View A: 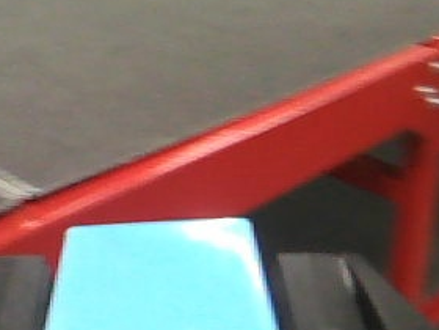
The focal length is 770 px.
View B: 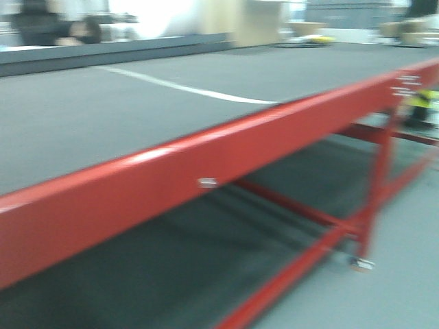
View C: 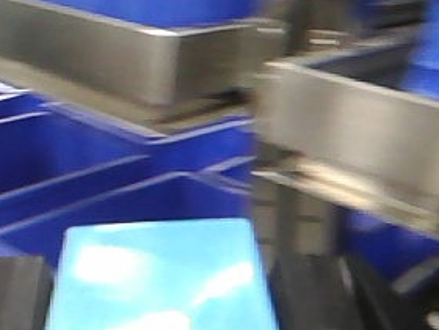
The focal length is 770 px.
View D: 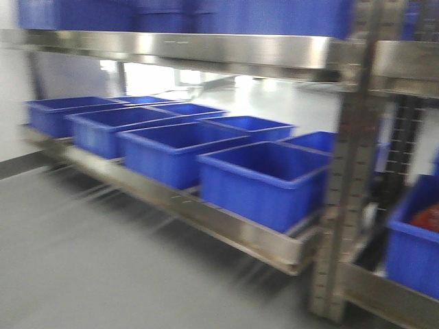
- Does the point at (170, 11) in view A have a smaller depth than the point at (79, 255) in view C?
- no
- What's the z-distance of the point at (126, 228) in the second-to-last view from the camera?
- 4.5 inches
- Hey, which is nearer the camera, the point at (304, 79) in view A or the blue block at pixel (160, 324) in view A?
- the blue block at pixel (160, 324) in view A
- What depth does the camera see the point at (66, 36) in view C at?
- 31.3 inches
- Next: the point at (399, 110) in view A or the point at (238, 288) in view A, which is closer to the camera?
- the point at (238, 288) in view A
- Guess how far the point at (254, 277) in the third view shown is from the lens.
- 4.3 inches
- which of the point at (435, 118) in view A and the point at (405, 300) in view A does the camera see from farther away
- the point at (435, 118) in view A
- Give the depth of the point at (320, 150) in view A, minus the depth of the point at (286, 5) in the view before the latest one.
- 6.1 inches
